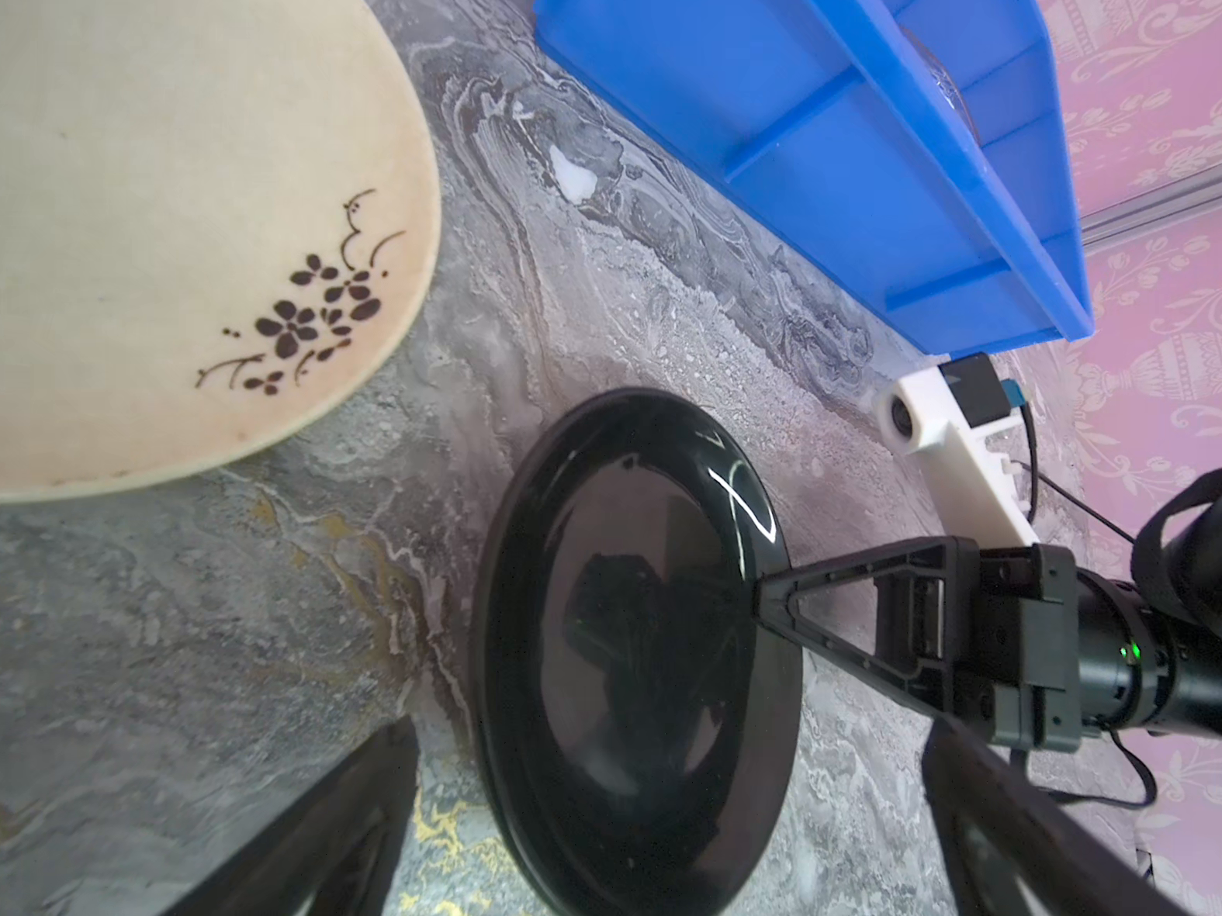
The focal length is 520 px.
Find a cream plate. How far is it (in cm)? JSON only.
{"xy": [187, 171], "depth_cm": 12.4}
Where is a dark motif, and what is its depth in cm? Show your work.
Position in the image: (310, 323)
Edge pixels: (290, 292), (350, 345)
Size in the image = sqrt((350 - 290)^2 + (345 - 292)^2) = 80 px
Physical size: about 2.0 cm
Distance from the camera = focal length * physical size / size in the image = 520 * 2.0 / 80 = 13.0 cm
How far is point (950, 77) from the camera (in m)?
0.421
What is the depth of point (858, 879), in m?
0.251
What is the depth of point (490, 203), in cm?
17.7
